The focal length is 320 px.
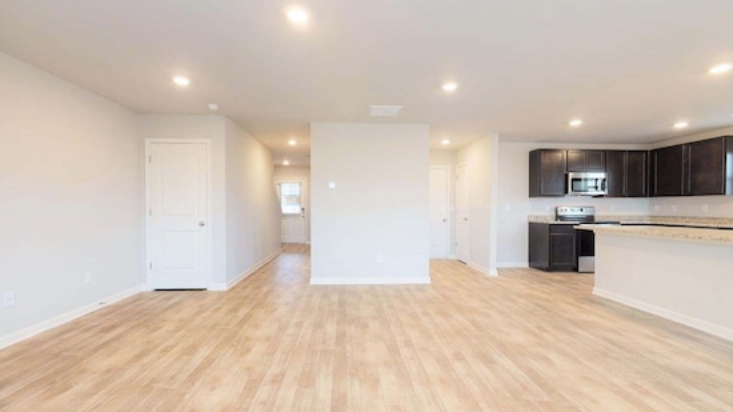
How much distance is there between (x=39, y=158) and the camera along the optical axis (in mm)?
3140

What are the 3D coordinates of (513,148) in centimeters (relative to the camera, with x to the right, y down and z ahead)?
(299, -116, 665)

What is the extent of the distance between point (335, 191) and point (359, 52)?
261 cm

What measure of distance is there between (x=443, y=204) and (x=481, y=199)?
1423 millimetres

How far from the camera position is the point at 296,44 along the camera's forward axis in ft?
8.58

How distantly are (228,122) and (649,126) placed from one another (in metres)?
6.57

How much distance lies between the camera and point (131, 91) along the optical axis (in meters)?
3.70

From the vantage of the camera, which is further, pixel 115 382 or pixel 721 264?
pixel 721 264

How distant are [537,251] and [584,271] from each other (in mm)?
828

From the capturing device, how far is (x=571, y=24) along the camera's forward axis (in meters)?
2.36

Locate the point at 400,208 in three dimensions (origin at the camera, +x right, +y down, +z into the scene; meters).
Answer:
(0.54, 0.05, 5.21)

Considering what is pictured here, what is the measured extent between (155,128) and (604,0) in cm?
522

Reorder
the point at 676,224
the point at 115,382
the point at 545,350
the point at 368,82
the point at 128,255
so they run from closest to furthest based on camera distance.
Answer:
the point at 115,382 → the point at 545,350 → the point at 368,82 → the point at 128,255 → the point at 676,224

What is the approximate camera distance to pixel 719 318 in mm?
3096

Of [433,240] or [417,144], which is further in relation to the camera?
[433,240]

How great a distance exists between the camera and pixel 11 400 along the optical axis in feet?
6.47

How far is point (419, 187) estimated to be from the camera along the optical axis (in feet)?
17.1

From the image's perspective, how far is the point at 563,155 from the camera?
6357 millimetres

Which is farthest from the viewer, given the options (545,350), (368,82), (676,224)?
(676,224)

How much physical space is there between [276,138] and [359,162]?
2.01 metres

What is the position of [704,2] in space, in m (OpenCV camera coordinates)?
(2.14, -1.29, 2.11)

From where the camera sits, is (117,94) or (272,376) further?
(117,94)

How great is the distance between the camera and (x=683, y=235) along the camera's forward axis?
3229mm
